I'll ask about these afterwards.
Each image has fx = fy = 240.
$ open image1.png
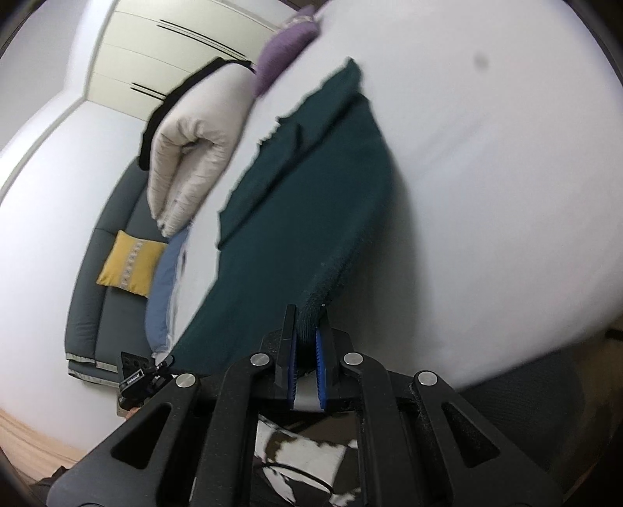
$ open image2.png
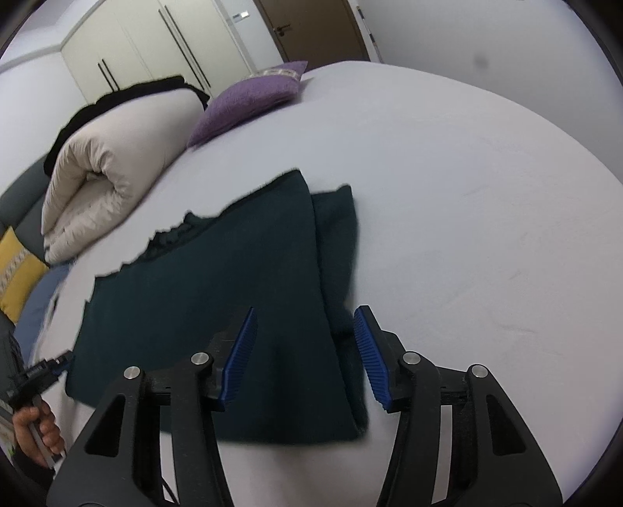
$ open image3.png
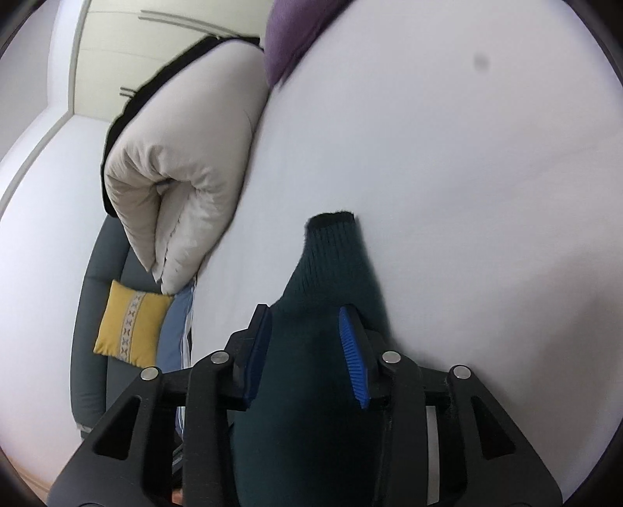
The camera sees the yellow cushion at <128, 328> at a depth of 37.9 in.
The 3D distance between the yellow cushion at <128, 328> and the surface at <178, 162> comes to 43.0 in.
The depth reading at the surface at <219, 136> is 15.6 in.
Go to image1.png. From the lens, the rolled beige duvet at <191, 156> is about 37.0 in away.
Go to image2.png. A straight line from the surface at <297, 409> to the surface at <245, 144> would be 19.4 in long.
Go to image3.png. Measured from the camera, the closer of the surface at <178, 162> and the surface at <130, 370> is the surface at <178, 162>.
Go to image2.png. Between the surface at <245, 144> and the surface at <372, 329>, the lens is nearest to the surface at <372, 329>.
